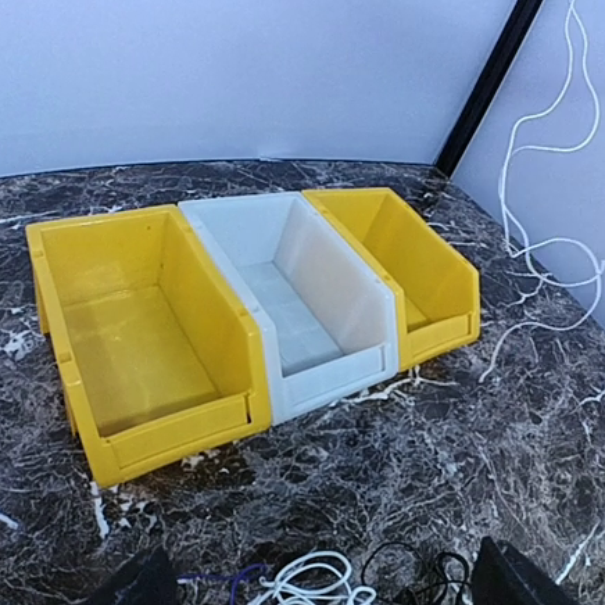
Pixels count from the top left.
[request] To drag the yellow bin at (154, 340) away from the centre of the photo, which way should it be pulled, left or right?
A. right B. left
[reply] B
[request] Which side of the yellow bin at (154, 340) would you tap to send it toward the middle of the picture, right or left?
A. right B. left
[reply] B
